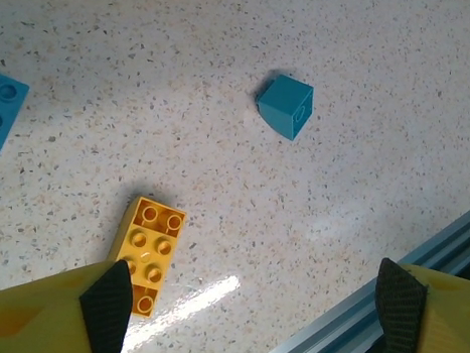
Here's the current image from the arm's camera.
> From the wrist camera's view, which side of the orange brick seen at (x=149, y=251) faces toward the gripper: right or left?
right
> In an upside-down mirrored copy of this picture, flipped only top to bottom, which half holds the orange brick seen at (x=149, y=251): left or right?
left
